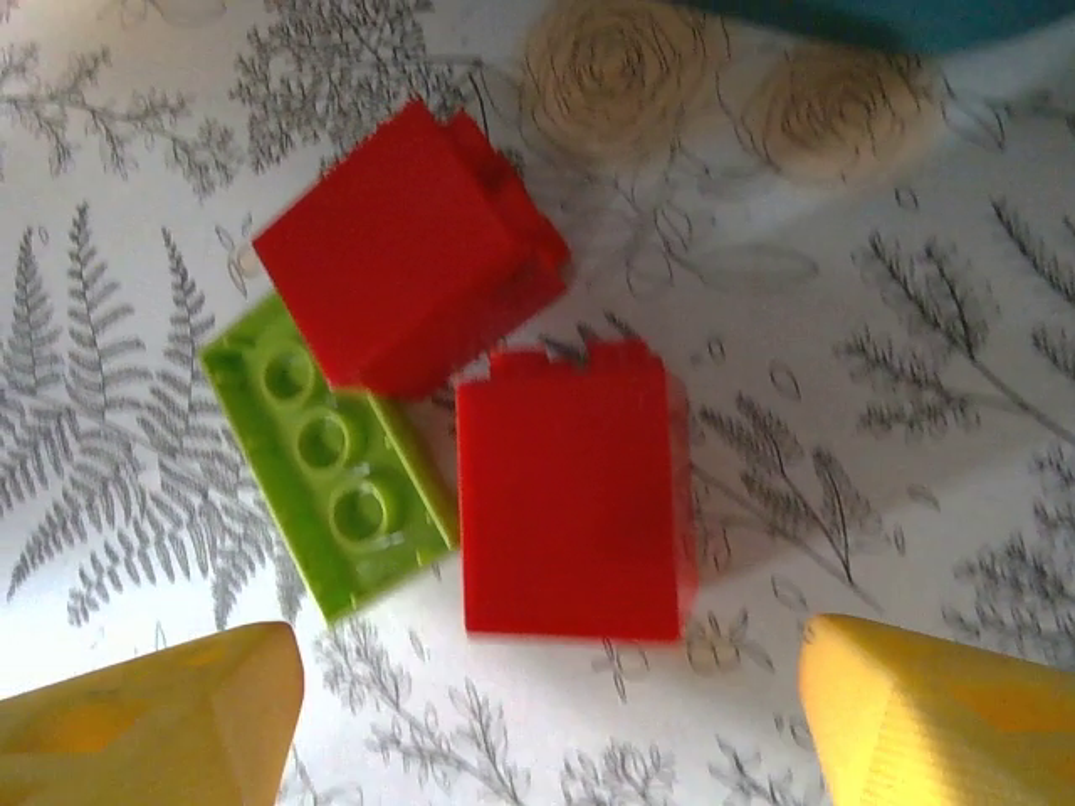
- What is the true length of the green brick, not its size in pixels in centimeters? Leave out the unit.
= 6.2
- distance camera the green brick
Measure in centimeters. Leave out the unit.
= 13.0
